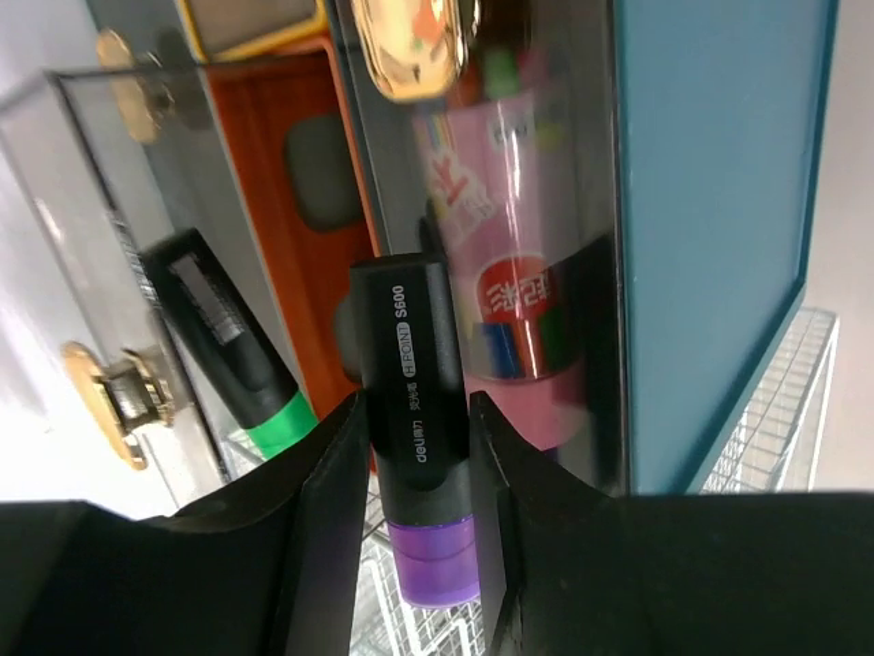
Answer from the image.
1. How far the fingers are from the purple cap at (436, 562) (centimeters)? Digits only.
4.1
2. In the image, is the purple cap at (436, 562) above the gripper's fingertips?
no
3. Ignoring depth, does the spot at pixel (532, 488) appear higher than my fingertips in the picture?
no
